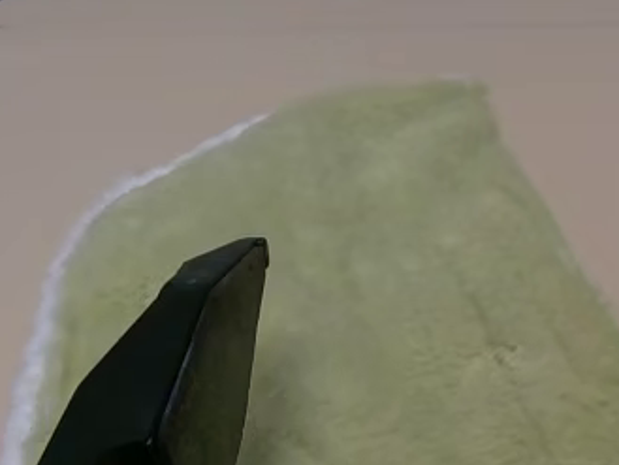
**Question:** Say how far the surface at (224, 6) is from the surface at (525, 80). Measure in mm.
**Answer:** ~224 mm.

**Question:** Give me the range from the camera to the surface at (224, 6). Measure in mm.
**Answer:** ~485 mm.

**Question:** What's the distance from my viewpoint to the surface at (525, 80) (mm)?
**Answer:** ~344 mm.

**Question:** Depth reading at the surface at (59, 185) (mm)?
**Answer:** ~308 mm.

